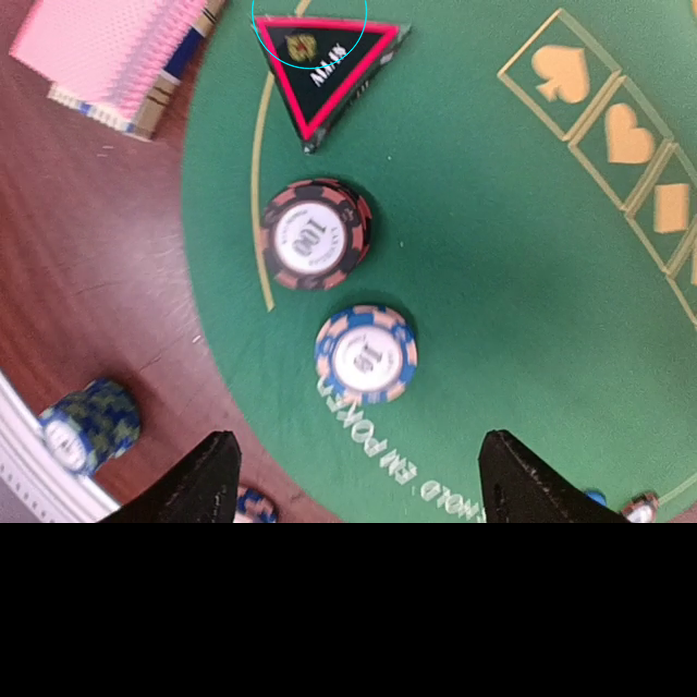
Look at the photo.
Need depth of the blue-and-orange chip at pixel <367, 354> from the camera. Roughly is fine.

Around 14 centimetres.

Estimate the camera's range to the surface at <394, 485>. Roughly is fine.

Around 16 centimetres.

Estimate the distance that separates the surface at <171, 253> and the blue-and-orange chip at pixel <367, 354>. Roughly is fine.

Around 10 centimetres.

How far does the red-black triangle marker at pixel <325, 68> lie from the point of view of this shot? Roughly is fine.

Around 13 centimetres.

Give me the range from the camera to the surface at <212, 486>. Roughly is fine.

Around 8 centimetres.

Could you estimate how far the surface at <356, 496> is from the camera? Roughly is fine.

Around 17 centimetres.

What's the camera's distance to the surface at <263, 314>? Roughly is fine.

Around 16 centimetres.

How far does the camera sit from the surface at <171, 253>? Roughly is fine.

Around 16 centimetres.

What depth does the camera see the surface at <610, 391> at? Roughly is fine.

Around 15 centimetres.

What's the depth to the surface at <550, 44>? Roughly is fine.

Around 14 centimetres.

